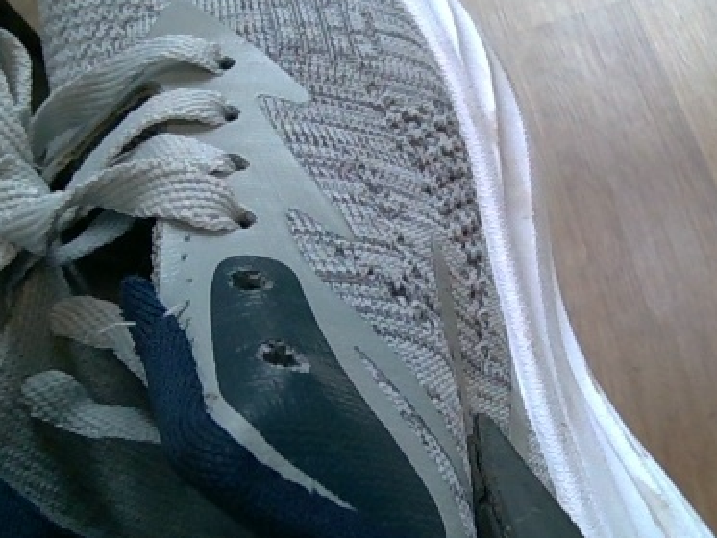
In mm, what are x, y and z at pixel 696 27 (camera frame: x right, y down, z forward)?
(310, -221, 685)

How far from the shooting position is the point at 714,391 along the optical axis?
1.771 feet

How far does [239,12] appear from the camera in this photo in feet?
0.460

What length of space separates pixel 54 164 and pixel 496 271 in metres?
0.073

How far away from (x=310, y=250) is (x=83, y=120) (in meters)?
0.054

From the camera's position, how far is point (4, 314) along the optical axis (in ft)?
0.338

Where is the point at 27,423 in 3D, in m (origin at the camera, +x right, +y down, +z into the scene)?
(-0.042, 0.020, 0.099)

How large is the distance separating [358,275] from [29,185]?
0.052 m

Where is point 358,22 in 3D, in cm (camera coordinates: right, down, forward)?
(0.0, -4.5, 14.1)

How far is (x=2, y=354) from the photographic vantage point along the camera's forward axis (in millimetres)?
100

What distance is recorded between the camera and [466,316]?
11.3cm

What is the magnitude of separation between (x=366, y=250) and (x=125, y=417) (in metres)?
0.037

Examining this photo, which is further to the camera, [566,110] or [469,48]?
[566,110]

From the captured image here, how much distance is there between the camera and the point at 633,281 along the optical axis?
0.592m

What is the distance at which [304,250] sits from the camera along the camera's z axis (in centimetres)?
9.4

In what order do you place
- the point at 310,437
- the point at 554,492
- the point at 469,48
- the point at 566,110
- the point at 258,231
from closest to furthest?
1. the point at 310,437
2. the point at 258,231
3. the point at 554,492
4. the point at 469,48
5. the point at 566,110

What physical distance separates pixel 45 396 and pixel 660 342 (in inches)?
21.11

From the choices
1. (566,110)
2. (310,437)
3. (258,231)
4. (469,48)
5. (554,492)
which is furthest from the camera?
(566,110)

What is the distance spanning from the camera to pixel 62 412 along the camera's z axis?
10.0cm

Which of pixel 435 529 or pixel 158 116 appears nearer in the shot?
pixel 435 529

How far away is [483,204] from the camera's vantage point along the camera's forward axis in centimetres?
13.3

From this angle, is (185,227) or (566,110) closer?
(185,227)

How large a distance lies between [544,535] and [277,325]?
0.108 ft
